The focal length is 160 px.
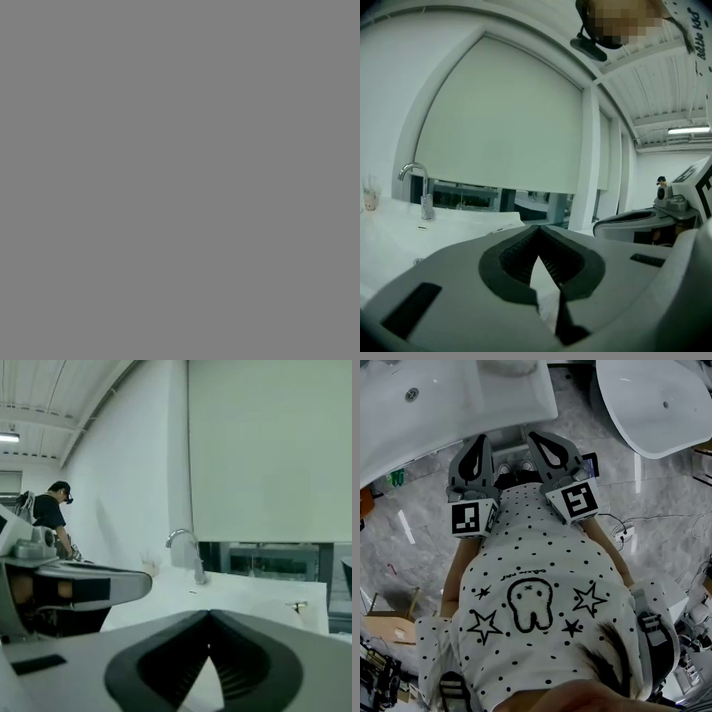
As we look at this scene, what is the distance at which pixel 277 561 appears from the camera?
116.8cm

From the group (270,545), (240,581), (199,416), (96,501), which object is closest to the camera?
(240,581)

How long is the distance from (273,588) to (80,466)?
292.6 centimetres

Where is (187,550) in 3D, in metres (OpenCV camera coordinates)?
(0.075, 0.091, 1.046)

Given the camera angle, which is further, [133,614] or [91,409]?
[91,409]

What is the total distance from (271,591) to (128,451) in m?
1.359

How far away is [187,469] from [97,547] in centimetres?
138.9

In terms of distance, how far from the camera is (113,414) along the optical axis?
1486 millimetres

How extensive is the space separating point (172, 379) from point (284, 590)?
4.752 ft

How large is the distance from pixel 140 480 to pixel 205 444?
1.656ft

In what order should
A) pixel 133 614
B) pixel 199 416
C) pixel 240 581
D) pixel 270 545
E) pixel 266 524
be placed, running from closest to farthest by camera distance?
pixel 133 614 → pixel 240 581 → pixel 266 524 → pixel 199 416 → pixel 270 545

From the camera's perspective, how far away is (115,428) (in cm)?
142.2

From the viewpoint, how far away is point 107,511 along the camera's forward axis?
153.8 centimetres

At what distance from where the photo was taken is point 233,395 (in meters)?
0.735

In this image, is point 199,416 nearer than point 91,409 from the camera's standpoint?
Yes

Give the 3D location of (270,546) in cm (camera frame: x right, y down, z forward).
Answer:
(78.7, 9.8, 120.9)

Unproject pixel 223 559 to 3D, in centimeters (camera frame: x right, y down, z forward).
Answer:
(39.8, 20.6, 133.5)

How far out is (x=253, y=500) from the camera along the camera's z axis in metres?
0.732

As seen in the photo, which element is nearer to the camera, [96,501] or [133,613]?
[133,613]

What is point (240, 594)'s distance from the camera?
55.9 centimetres

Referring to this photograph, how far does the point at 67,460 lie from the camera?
329.7 centimetres

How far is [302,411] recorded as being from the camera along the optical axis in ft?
1.612

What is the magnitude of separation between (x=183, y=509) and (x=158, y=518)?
0.539 feet
